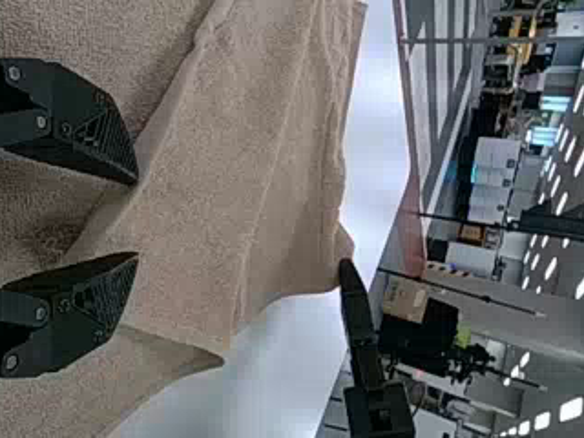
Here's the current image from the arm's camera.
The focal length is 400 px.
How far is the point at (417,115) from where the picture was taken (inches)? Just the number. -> 165.9
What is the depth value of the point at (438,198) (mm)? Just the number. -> 6114
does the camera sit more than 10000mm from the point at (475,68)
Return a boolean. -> False
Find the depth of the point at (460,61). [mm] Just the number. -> 5636
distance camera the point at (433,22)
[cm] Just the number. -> 404.2
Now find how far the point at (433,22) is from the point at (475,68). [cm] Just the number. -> 305.7
